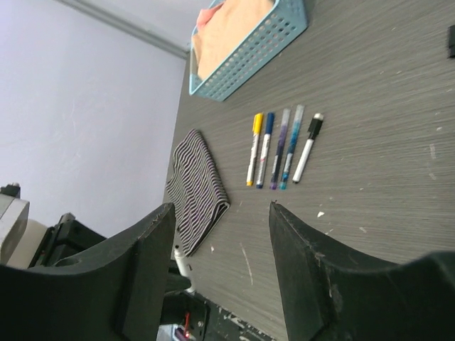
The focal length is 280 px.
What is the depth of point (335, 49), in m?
0.42
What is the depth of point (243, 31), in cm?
52.5
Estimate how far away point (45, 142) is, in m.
0.76
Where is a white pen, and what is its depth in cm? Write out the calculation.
Pixel: (316, 121)
Edges: (296, 183), (319, 114)
Apparent size = √((319 - 296)² + (183 - 114)²) = 73 px
True size ≈ 10.8 cm
Distance from the camera = focal length × true size / apparent size = 280 × 10.8 / 73 = 41.4 cm
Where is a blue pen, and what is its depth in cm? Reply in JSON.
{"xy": [299, 111], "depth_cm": 45.3}
